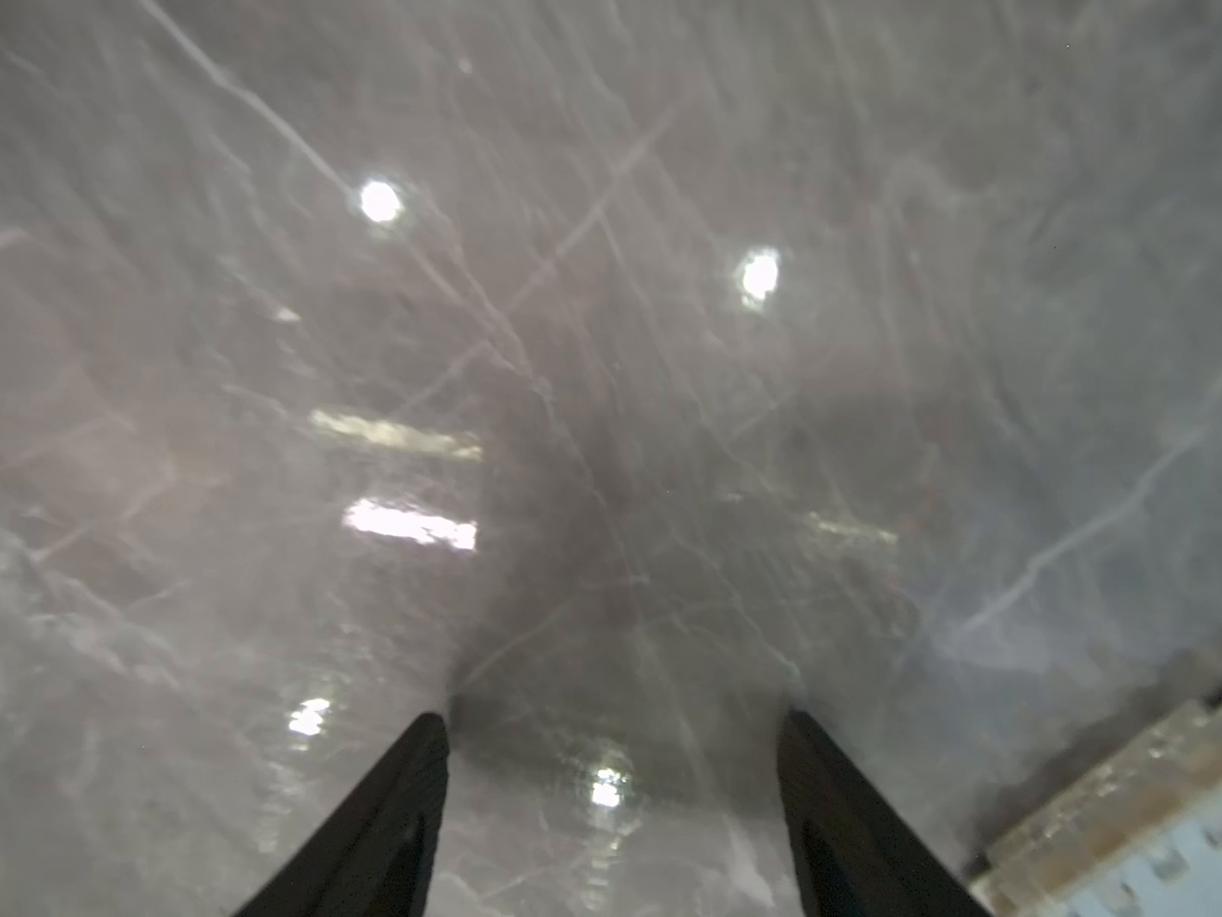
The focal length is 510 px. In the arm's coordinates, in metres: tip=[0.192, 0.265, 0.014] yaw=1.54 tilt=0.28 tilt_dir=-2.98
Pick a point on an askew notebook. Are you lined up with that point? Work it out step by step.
Askew notebook: pixel (1204, 827)
Spot straight below the gripper: (620, 728)
Error right in the image ~ 0.099 m
Error up in the image ~ -0.006 m
Image right, in the arm's axes = (cos(yaw), sin(yaw)) = (cos(1.54), sin(1.54)) = (0.031, 1.000)
Image up, in the arm's axes = (-sin(yaw), cos(yaw)) = (-1.000, 0.031)
Move = error right * image right + error up * image up = 0.099 * (0.031, 1.000) + (-0.006) * (-1.000, 0.031) = (0.009, 0.099) m
Target = tip + move = (0.192, 0.265) + (0.009, 0.099) = (0.201, 0.364) m
Distance to move = sqrt(0.009**2 + 0.099**2) = 0.099 m
Lined up (within 0.02 m)? 0.099 >= 0.02, so no
